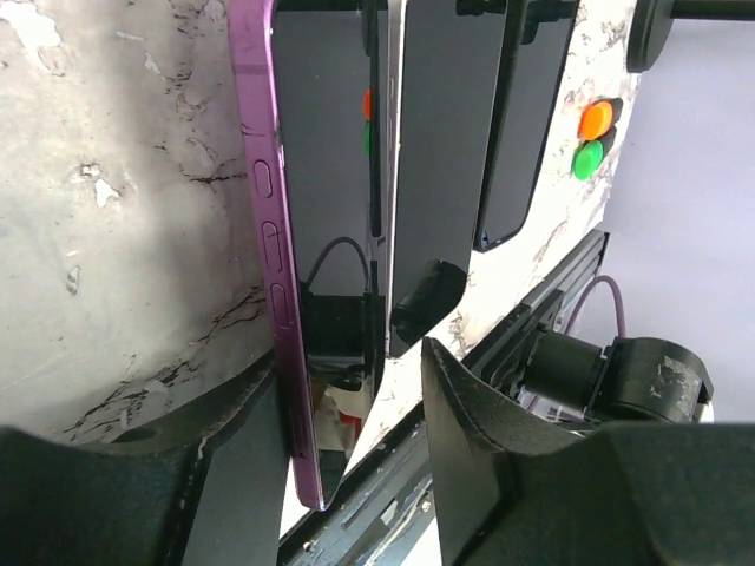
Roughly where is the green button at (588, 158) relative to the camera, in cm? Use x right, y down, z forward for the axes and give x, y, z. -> (17.0, -10.7, 37.7)
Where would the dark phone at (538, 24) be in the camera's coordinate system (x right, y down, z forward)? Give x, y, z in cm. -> (7.1, -12.0, 20.7)
